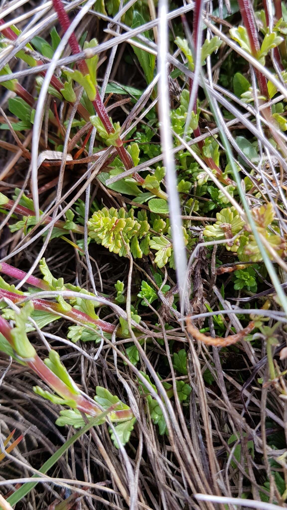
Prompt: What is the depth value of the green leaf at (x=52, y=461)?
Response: 11.7 cm

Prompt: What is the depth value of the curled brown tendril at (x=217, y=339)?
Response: 11.5 cm

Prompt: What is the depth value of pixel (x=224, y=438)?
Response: 12.5 cm

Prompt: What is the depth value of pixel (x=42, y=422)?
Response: 13.7 cm

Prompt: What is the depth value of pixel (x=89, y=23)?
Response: 16.8 cm

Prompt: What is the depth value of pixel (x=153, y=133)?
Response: 15.4 cm

